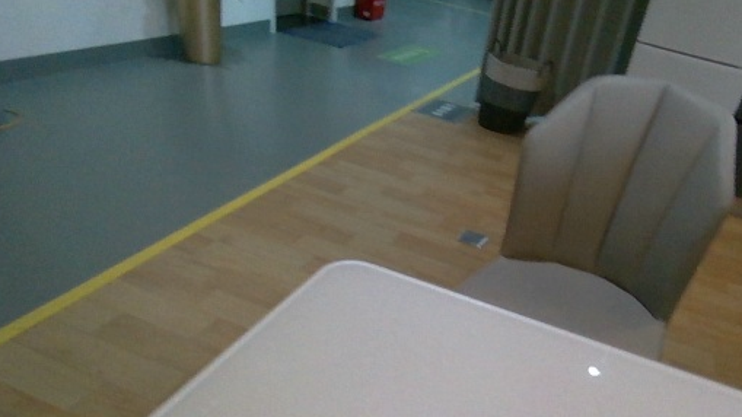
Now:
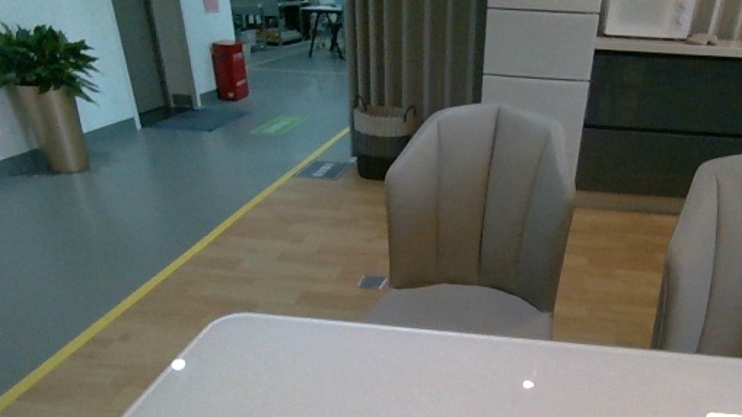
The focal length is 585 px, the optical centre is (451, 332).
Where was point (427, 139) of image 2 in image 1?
[579, 106]
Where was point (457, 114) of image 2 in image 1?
[617, 84]
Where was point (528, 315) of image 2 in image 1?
[640, 319]
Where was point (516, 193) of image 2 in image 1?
[662, 184]
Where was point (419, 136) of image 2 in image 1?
[570, 100]
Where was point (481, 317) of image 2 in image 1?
[591, 309]
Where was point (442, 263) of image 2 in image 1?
[560, 241]
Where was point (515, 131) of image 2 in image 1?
[678, 117]
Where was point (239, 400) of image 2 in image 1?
[348, 362]
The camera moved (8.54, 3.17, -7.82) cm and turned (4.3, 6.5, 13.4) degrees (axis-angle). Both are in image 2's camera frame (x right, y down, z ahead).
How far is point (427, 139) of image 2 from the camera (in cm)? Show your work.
Same point in image 1: (579, 106)
Lens distortion: small
Without the rotation = (579, 106) rotated by (-4.3, -6.5, -13.4) degrees = (461, 143)
Disparity in x = 461 - 427 = 34 px
Pixels from centre = 461 - 451 = 10 px
Depth = (focal length · move right - pixels from centre · move ahead) / disparity = (585 · 8.54 - 10 · (-7.82)) / 34 = (4995.9 - (-78.2)) / 34 = 5074.1 / 34 = 149.2 cm
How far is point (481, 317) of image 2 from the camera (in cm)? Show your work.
Same point in image 1: (591, 309)
Lens distortion: small
Without the rotation = (591, 309) rotated by (-4.3, -6.5, -13.4) degrees = (519, 329)
Disparity in x = 519 - 481 = 38 px
Pixels from centre = 519 - 451 = 68 px
Depth = (focal length · move right - pixels from centre · move ahead) / disparity = (585 · 8.54 - 68 · (-7.82)) / 38 = (4995.9 - (-531.76)) / 38 = 5527.66 / 38 = 145.5 cm
